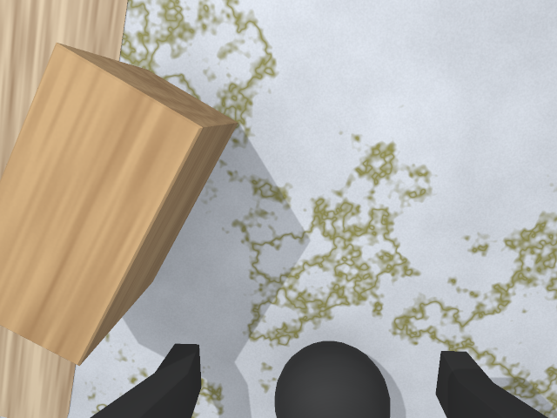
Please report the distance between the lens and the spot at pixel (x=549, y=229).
6.1 in

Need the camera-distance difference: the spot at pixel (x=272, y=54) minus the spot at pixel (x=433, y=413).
-1.2 in

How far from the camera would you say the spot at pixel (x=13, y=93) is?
6.0 in

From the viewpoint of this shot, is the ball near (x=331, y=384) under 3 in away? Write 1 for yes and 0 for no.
0

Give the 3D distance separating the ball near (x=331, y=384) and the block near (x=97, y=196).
3.7 in

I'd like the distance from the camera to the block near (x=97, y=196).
3.9 in

